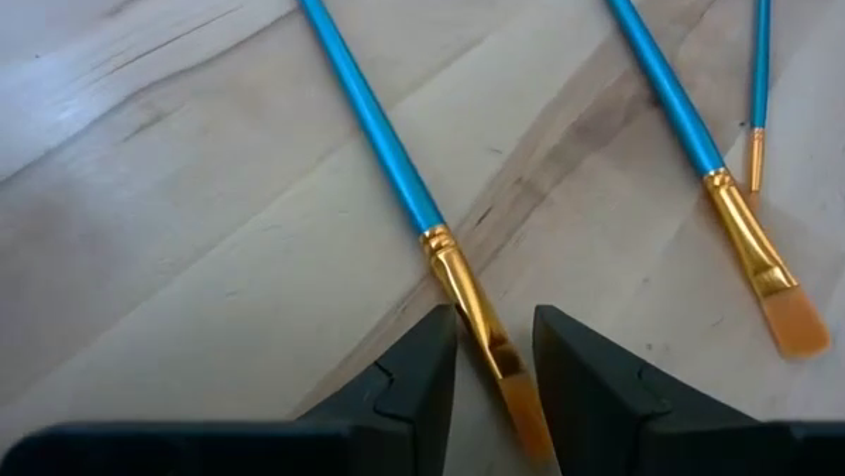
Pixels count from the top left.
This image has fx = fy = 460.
Question: If the camera rolled a half turn around its lens axis, which side of the image would the gold ferrule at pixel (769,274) be on, right or left? Return JSON.
Answer: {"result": "left"}

Question: If a rail moved the gripper sideways until it reached the gold ferrule, would it carry the gripper right or left in the camera image? Return JSON.
Answer: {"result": "right"}

